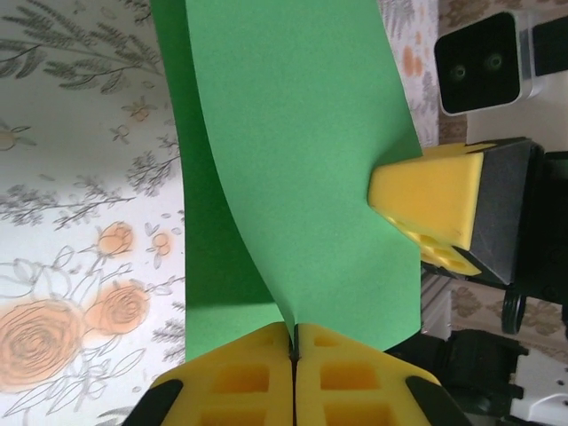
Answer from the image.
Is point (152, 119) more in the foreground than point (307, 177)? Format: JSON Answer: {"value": false}
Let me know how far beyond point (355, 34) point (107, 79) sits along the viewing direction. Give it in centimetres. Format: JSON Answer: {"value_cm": 5.3}
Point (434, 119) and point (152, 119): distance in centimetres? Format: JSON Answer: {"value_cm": 51.5}
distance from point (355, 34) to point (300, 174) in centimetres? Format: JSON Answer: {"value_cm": 5.6}
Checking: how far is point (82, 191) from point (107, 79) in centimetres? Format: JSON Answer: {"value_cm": 5.9}
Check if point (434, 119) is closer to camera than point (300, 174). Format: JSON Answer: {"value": false}
